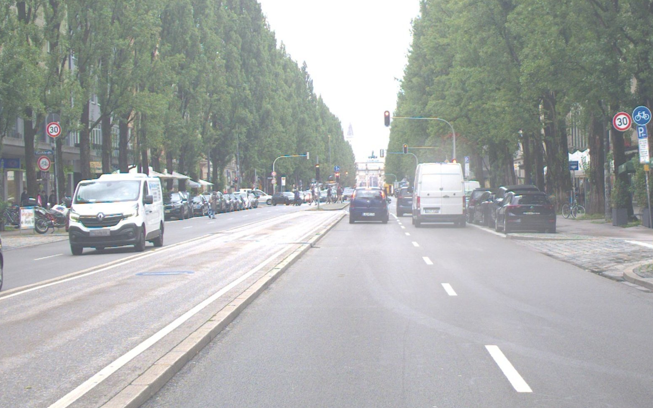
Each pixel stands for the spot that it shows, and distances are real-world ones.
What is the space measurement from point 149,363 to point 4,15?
45.2 m

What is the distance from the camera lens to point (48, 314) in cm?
1628

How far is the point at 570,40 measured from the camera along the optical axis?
51.1 metres

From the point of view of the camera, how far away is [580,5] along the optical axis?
55742 millimetres

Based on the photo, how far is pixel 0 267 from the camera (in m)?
21.9

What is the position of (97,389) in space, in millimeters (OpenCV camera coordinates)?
(-1621, 1307, 10183)

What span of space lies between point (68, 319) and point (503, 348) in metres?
4.95

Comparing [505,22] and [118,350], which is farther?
[505,22]

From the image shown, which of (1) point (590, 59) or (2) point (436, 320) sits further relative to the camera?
(1) point (590, 59)

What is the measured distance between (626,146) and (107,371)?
46324mm

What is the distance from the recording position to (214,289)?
65.7 feet

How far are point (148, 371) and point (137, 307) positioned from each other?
5681 millimetres

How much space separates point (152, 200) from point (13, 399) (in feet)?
90.6

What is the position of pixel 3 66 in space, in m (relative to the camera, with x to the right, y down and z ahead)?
(-12.49, -5.31, 55.77)

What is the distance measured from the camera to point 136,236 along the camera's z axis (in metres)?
36.6

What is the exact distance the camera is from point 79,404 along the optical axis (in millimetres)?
9468

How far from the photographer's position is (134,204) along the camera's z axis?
3690 centimetres

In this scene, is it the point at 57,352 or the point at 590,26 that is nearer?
the point at 57,352

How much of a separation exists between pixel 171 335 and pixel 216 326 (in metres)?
1.05

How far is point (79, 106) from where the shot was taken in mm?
70203

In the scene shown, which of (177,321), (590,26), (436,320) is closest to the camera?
(177,321)

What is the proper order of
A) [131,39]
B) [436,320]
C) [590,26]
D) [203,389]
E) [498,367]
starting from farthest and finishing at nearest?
1. [131,39]
2. [590,26]
3. [436,320]
4. [498,367]
5. [203,389]

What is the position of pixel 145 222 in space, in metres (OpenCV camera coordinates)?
(-4.63, 0.47, 36.75)
